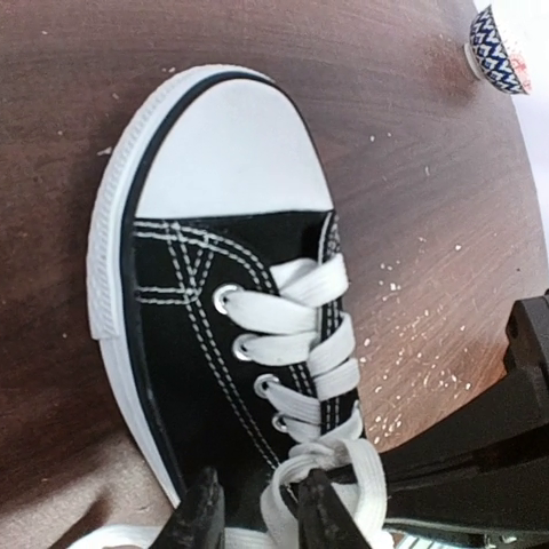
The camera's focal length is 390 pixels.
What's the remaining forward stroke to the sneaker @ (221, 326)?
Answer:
3.4 centimeters
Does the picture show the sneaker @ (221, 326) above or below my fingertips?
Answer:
above
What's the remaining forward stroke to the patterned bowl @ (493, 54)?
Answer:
31.8 centimeters
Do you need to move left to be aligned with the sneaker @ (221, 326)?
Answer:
yes
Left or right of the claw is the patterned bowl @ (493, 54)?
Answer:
right
